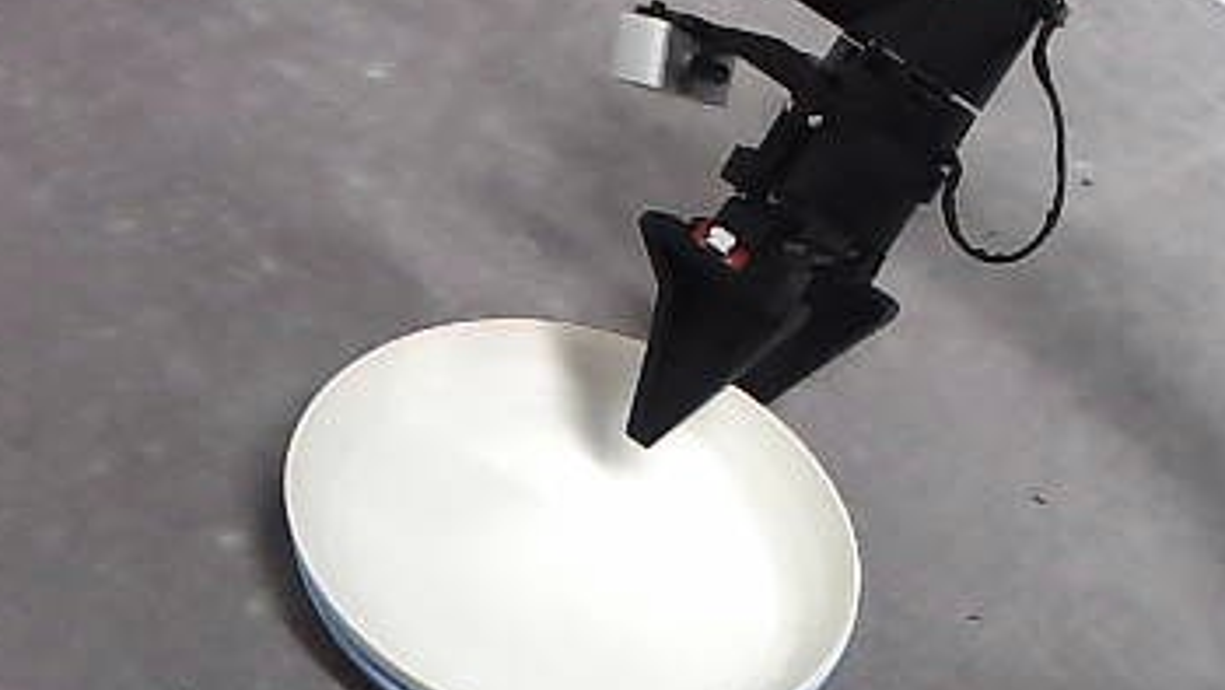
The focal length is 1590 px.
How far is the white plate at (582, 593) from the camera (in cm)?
54.6
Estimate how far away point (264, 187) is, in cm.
68.8
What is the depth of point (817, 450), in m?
0.66
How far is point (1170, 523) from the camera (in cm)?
67.6
